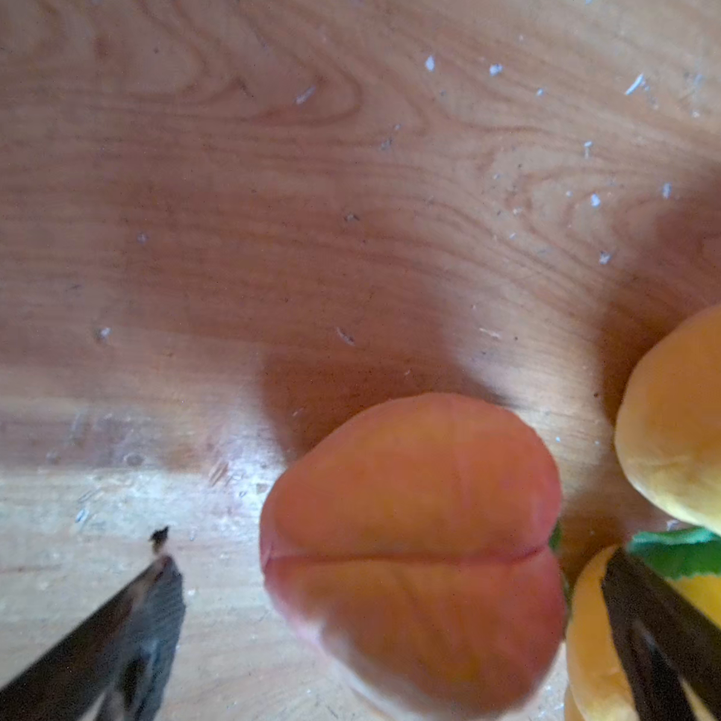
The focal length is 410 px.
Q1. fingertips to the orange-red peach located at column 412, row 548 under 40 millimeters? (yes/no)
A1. Yes.

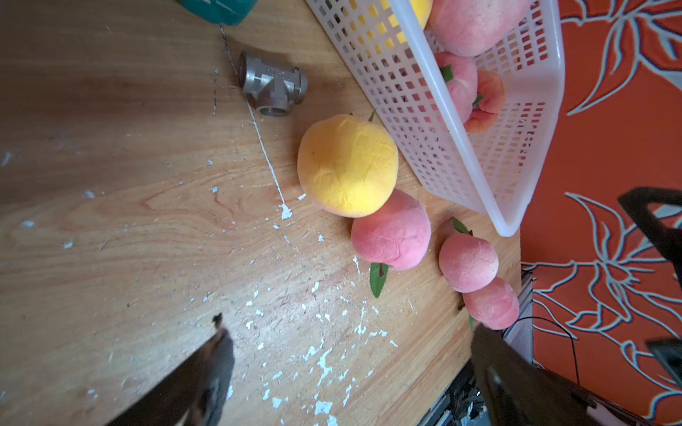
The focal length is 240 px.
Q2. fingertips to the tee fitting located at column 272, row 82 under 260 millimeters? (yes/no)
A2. Yes.

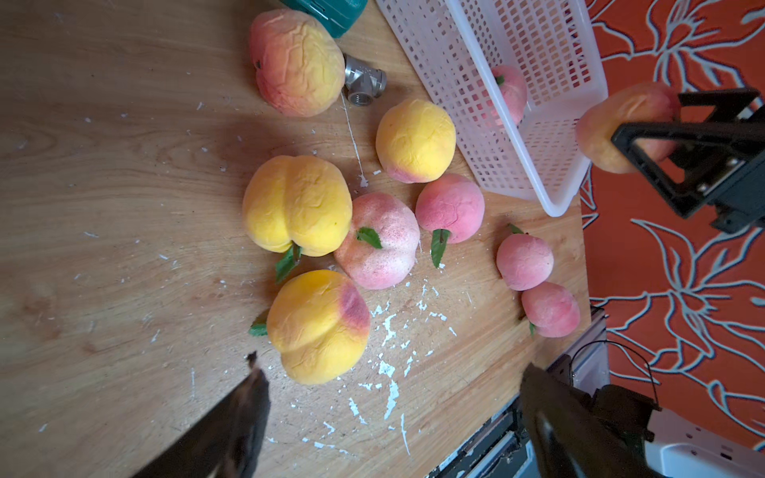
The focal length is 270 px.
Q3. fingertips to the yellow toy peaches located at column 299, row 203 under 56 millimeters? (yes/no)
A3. No.

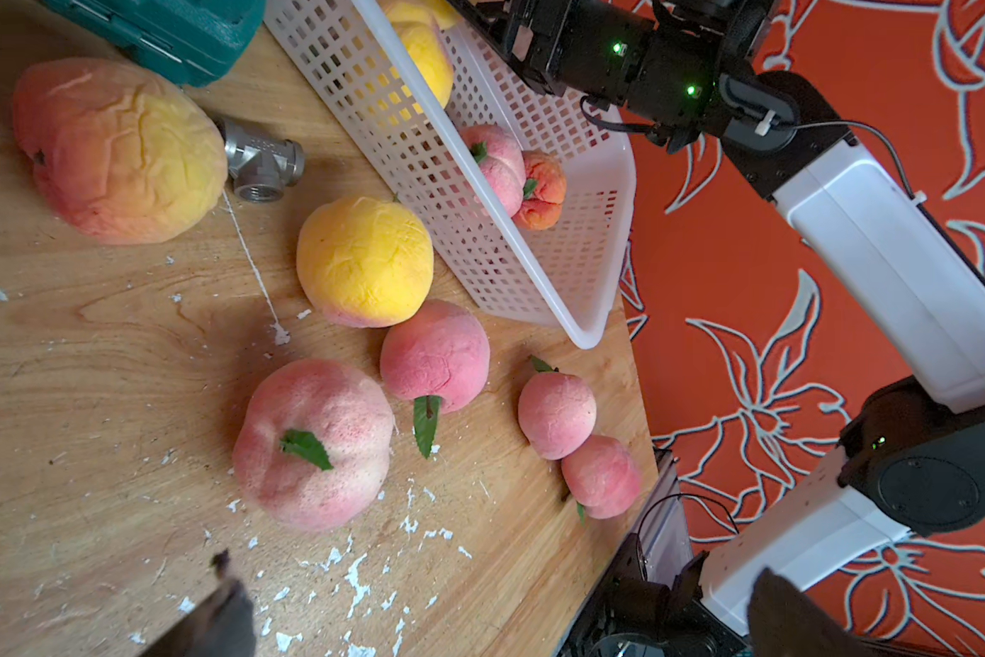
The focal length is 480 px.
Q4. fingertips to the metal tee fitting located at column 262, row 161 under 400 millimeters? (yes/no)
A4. Yes.

